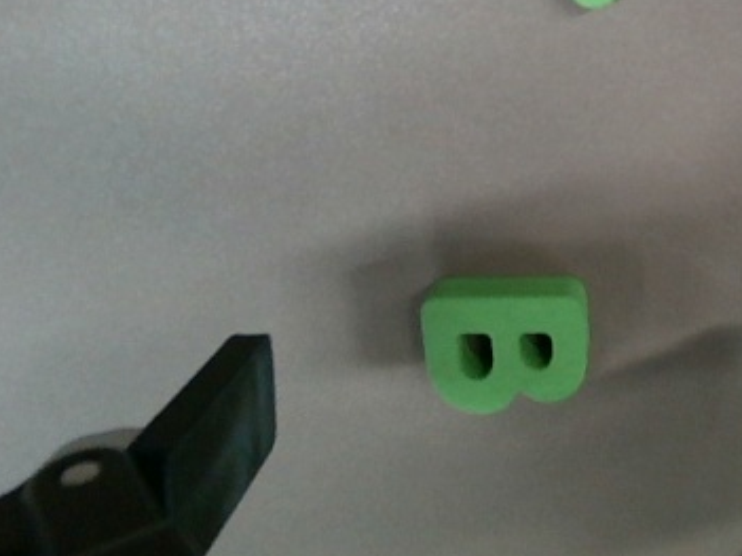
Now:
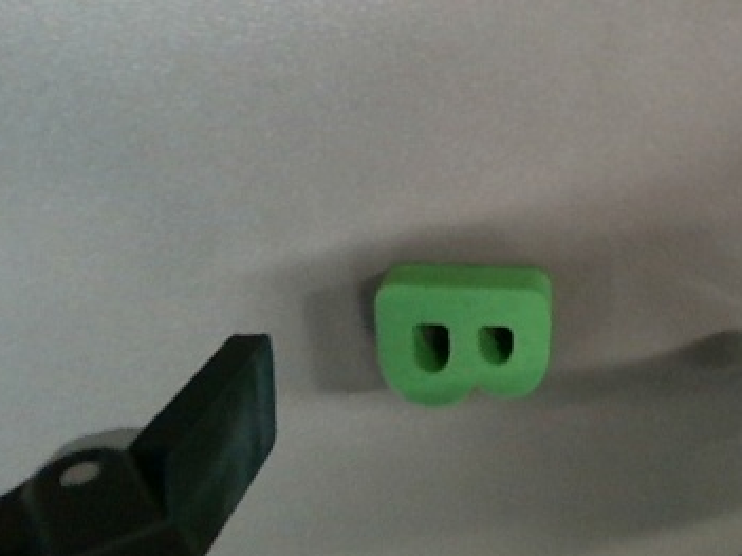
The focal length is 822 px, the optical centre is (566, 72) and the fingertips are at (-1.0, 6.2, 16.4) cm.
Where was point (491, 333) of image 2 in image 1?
[531, 340]
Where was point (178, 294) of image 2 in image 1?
[241, 316]
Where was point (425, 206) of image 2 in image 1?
[463, 221]
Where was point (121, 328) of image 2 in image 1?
[191, 349]
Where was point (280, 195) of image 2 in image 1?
[328, 218]
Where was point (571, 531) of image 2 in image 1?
[616, 531]
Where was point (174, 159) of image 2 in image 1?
[231, 190]
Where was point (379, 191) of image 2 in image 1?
[419, 210]
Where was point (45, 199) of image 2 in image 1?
[117, 232]
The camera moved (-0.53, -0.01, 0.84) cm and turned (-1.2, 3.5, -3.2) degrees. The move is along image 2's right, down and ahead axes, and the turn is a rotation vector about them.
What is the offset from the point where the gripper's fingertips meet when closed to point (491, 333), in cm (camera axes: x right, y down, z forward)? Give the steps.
In image 1: (531, 340)
Lens distortion: small
With the camera's turn undone = (531, 340) rotated by (1.2, -3.5, 3.2) degrees = (466, 319)
Parallax in x = 466 - 491 = -25 px
Pixels from centre = 466 - 566 = -100 px
Depth = (focal length * move right - pixels from centre * move ahead) / parallax = (822 * (-0.53) - (-100) * 0.84) / (-25) = (-435.66 - (-84)) / (-25) = -351.66 / (-25) = 14.1 cm
Right of the camera = (x - centre x) * depth / focal length = (491 - 566) * 14.1 / 822 = -1.3 cm
Down from the camera = (y - centre y) * depth / focal length = (333 - 72) * 14.1 / 822 = 4.5 cm
Offset = (right, down, depth) - fingertips = (-1.3, 4.5, 14.1) - (-1.0, 6.2, 16.4) = (-0.3, -1.7, -2.3) cm
Would the fingertips close on that exact spot? no
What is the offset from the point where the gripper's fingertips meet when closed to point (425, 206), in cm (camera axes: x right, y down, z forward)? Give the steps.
In image 1: (463, 221)
Lens distortion: small
With the camera's turn undone = (463, 221) rotated by (1.2, -3.5, 3.2) degrees = (404, 197)
Parallax in x = 404 - 425 = -21 px
Pixels from centre = 404 - 566 = -162 px
Depth = (focal length * move right - pixels from centre * move ahead) / parallax = (822 * (-0.53) - (-162) * 0.84) / (-21) = (-435.66 - (-136.08)) / (-21) = -299.58 / (-21) = 14.3 cm
Right of the camera = (x - centre x) * depth / focal length = (425 - 566) * 14.3 / 822 = -2.5 cm
Down from the camera = (y - centre y) * depth / focal length = (206 - 72) * 14.3 / 822 = 2.3 cm
Offset = (right, down, depth) - fingertips = (-2.5, 2.3, 14.3) - (-1.0, 6.2, 16.4) = (-1.5, -3.9, -2.1) cm
Would the fingertips close on that exact spot? no
